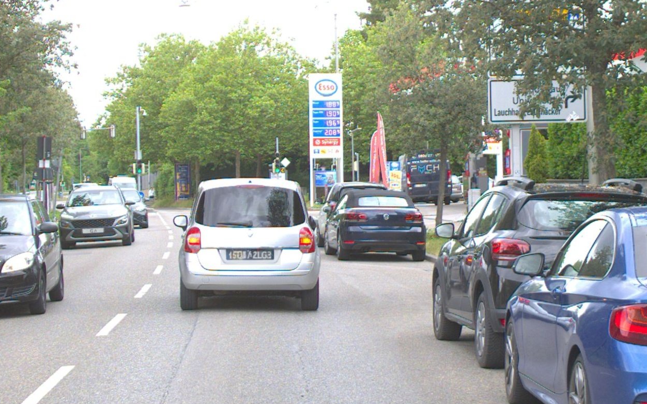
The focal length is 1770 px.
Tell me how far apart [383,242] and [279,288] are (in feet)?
48.7

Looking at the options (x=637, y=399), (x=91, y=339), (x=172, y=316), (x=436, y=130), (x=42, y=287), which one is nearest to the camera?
(x=637, y=399)

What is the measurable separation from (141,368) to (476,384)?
2.80 m

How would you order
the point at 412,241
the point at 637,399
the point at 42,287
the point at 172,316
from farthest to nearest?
the point at 412,241, the point at 42,287, the point at 172,316, the point at 637,399

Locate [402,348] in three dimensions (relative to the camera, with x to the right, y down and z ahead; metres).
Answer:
(0.73, 1.34, 16.24)

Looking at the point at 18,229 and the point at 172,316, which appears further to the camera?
the point at 18,229

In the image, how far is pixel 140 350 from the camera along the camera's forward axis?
16.1 m

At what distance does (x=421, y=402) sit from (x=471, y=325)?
14.0ft

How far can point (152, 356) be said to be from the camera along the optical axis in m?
15.5

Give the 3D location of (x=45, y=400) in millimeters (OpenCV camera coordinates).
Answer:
(-1977, 1400, 12549)

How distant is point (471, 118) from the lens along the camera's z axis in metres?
41.6

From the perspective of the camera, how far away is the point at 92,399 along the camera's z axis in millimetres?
12472

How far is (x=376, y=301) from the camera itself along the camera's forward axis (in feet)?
75.0

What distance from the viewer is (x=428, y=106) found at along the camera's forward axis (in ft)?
138

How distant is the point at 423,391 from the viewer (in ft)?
42.8

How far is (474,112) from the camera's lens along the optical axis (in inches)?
1642

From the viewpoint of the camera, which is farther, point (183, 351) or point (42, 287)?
point (42, 287)

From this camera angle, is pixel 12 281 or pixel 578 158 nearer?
pixel 12 281

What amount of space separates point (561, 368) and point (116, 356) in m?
6.01

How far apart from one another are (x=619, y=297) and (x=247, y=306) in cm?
1271

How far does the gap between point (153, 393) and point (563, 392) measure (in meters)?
3.36

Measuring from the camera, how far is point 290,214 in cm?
2004

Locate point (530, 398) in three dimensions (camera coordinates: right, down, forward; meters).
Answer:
(1.39, 1.31, 11.90)
